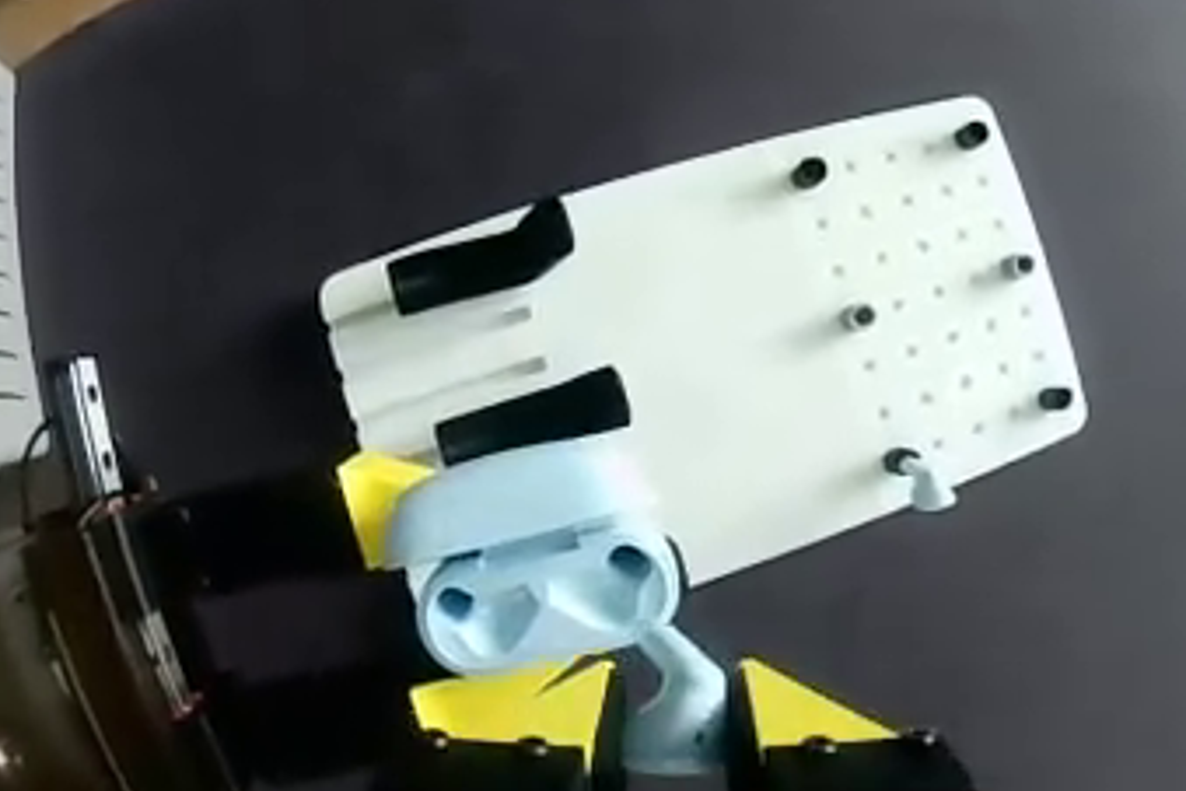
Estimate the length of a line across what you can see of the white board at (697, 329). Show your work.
True span: about 15.8 cm
Endpoints: (648, 174), (771, 557)
Span in the image = sqrt((771 - 648)^2 + (557 - 174)^2) = 402 px
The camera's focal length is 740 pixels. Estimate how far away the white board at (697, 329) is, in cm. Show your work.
Distance from the camera = focal length * true span / span in the image = 740 * 15.8 / 402 = 29.1 cm
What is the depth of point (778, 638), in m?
0.294
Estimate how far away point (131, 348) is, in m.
0.256
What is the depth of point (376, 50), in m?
0.271
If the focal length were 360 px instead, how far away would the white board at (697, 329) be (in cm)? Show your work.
Distance from the camera = focal length * true span / span in the image = 360 * 15.8 / 402 = 14.1 cm
